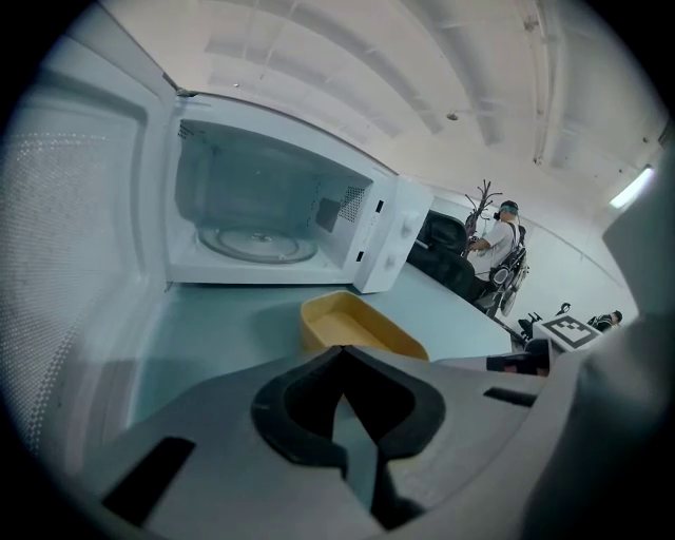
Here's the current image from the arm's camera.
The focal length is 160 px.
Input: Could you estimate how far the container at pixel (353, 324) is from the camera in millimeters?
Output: Approximately 242mm
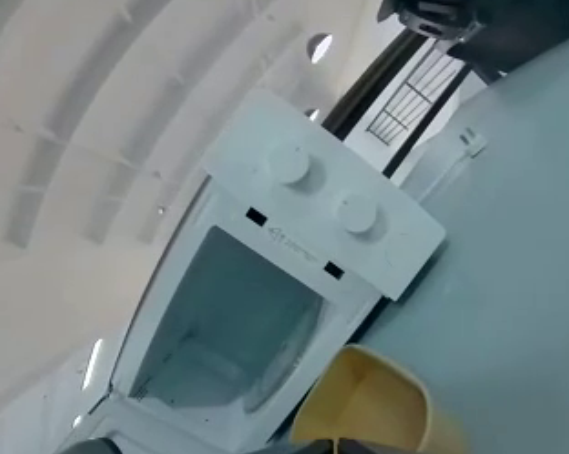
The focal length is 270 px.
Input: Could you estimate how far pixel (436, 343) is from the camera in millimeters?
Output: Approximately 191mm
